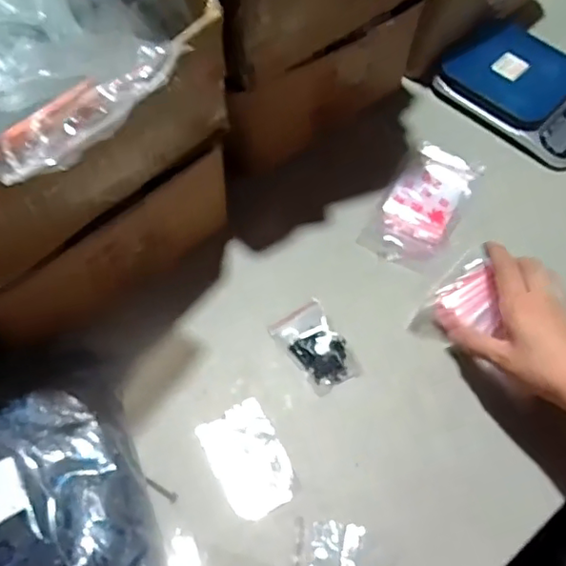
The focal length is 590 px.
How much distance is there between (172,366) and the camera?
21.36 inches

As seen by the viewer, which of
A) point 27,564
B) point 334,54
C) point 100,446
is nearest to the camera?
point 27,564

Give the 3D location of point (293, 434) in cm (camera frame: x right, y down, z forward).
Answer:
(0.9, 13.4, 51.9)

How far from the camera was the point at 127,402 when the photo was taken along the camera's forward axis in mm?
524

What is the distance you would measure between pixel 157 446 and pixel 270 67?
357 mm

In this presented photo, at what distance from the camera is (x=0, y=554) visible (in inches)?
15.82

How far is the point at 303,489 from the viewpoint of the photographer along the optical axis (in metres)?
0.50

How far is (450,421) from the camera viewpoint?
52.4 centimetres

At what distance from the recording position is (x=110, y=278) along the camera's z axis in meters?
0.51

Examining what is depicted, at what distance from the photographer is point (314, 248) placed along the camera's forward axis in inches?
24.05

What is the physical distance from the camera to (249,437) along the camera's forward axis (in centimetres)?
51.5

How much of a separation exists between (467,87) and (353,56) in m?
0.19

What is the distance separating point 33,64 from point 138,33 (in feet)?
0.29

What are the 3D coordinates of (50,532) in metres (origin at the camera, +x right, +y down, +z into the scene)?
(-0.164, 0.175, 0.411)

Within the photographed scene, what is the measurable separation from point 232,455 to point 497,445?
233 mm

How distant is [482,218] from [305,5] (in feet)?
0.98

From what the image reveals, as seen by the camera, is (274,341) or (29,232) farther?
(274,341)

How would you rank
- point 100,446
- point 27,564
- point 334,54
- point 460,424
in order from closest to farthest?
point 27,564 → point 100,446 → point 460,424 → point 334,54

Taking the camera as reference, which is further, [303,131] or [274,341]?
[303,131]

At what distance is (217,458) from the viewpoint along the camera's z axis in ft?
1.66

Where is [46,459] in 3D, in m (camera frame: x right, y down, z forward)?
(-0.176, 0.131, 0.435)

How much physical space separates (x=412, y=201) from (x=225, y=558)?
393mm

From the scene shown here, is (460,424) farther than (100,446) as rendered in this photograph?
Yes
